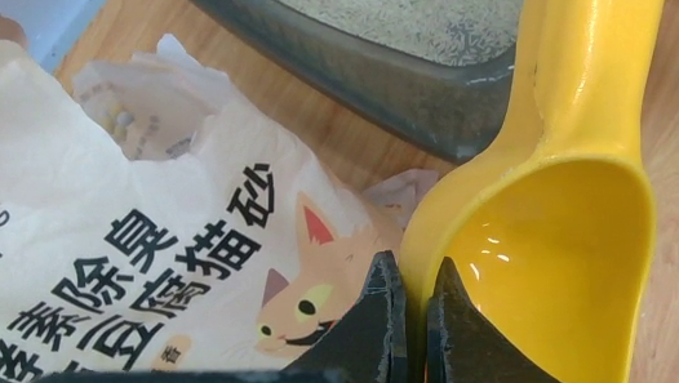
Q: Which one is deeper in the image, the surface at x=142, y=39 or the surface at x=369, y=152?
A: surface at x=142, y=39
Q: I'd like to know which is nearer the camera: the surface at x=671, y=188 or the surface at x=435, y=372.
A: surface at x=435, y=372
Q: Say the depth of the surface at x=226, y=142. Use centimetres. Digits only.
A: 23.4
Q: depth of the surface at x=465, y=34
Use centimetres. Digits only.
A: 45.6
